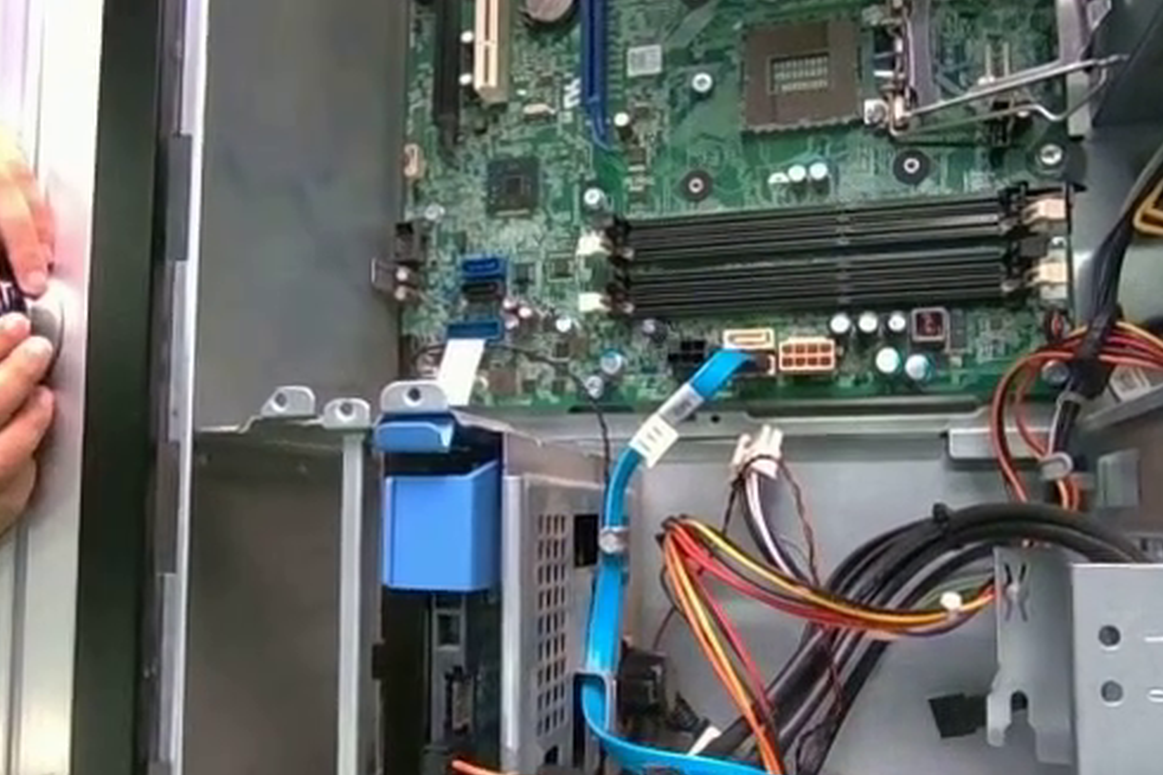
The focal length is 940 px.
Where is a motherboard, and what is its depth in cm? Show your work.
Pixel: (747, 107)
Edges: (406, 137), (1067, 137)
Apparent size = 1067 − 406 = 661 px
Actual size ≈ 24.5 cm
Depth = focal length × actual size / apparent size = 940 × 24.5 / 661 = 34.8 cm
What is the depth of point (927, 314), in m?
0.314
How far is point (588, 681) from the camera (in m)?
0.272
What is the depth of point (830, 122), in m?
0.332
